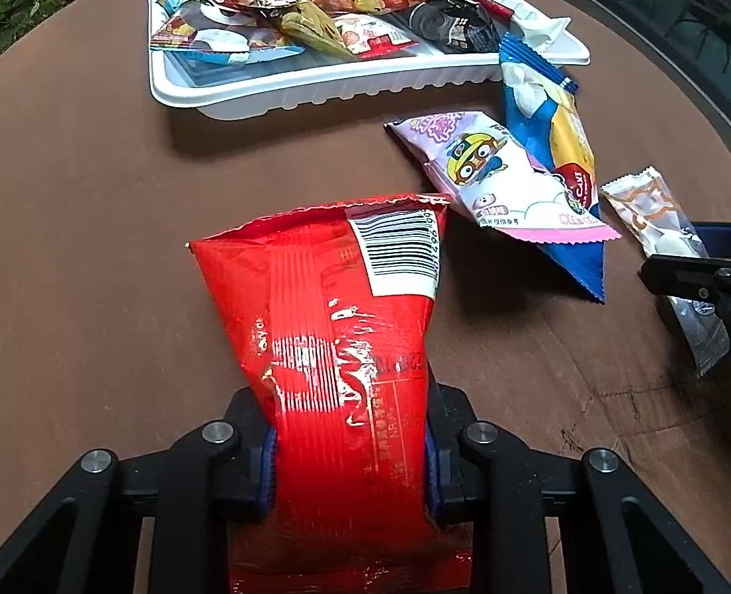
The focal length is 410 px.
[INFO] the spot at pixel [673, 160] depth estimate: 22.7 cm
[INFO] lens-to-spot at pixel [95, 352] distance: 13.6 cm
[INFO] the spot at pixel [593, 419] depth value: 14.7 cm
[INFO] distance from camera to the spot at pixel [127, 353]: 13.8 cm
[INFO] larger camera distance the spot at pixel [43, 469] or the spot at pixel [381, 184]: the spot at pixel [381, 184]
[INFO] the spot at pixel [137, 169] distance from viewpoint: 17.8 cm
